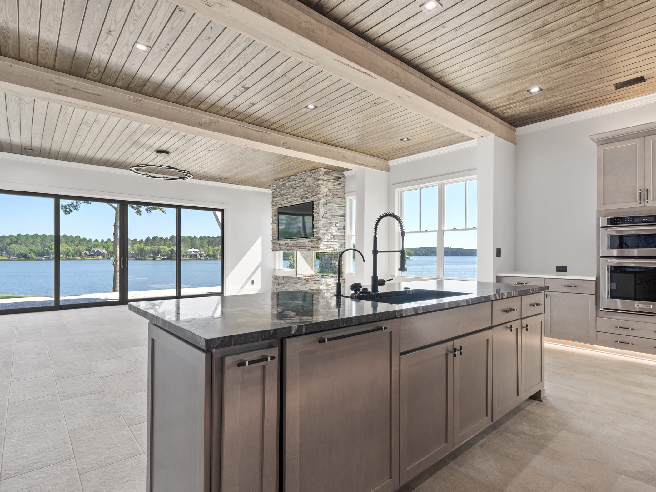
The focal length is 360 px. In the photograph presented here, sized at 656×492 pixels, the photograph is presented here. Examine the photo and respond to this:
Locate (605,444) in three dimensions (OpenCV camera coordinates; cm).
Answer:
(164, 117, 211)

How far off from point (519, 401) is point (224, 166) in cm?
623

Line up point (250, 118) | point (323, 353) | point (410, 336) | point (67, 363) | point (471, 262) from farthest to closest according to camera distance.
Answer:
1. point (471, 262)
2. point (250, 118)
3. point (67, 363)
4. point (410, 336)
5. point (323, 353)

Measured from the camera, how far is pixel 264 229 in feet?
31.2

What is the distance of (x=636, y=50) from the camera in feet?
10.0

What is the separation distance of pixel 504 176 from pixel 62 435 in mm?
5262

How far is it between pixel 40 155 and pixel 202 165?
8.78ft

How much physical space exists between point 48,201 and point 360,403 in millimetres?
7624

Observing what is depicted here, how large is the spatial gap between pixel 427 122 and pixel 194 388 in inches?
177

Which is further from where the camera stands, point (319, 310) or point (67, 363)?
point (67, 363)

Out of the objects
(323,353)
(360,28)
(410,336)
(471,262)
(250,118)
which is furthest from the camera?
(471,262)

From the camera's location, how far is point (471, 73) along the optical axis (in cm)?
349

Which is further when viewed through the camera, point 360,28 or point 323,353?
point 360,28

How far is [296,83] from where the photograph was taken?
12.0ft

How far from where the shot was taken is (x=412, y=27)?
108 inches

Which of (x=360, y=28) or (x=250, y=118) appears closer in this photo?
(x=360, y=28)

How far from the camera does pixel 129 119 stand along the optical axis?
398 centimetres

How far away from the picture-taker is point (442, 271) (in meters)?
5.95

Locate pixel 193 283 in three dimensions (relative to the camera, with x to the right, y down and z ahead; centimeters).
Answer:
(-312, 88, 850)

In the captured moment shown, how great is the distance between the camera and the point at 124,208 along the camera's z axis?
24.7 feet

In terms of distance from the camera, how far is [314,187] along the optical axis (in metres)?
7.19

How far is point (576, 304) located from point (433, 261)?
2327mm

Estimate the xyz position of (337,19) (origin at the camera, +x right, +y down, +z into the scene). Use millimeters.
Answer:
(74, -1672, 2685)
